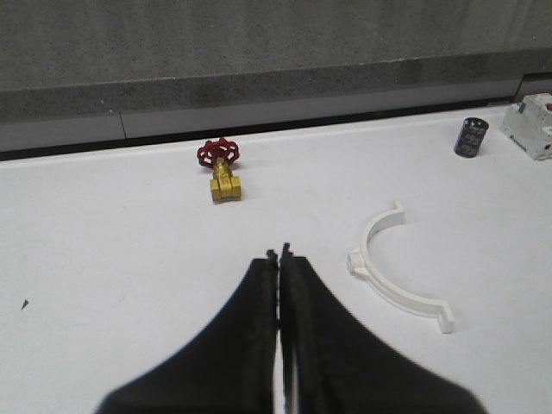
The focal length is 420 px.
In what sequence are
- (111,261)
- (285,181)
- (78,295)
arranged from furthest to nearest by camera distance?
(285,181)
(111,261)
(78,295)

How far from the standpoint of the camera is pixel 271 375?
0.074m

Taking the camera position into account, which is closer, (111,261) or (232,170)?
(111,261)

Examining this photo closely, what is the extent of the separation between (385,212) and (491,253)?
0.114m

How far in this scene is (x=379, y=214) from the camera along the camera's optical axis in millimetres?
458

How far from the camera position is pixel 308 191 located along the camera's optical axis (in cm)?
50.9

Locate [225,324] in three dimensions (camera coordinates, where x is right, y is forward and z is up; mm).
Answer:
(-10, 85, -27)

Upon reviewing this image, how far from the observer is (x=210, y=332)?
0.081 meters

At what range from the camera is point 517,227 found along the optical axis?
472 millimetres

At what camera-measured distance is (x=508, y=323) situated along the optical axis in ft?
1.245

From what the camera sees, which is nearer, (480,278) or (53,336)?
(53,336)

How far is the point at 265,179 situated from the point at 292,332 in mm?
437

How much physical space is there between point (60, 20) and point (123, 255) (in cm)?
43.3

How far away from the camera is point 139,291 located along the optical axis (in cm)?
39.8

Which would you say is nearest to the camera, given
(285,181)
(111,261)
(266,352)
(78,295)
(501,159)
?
(266,352)

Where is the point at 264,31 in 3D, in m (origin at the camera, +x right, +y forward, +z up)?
(-0.019, 0.640, 0.236)

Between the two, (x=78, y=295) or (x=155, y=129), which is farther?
(x=155, y=129)

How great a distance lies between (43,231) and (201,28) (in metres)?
0.369

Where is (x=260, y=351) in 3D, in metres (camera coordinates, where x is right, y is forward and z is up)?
(-0.003, 0.074, -0.028)

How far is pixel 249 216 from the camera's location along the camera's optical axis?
0.477m

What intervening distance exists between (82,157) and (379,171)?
1.254 ft

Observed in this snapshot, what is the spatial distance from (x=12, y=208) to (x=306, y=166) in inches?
13.61

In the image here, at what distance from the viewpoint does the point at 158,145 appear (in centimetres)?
57.5
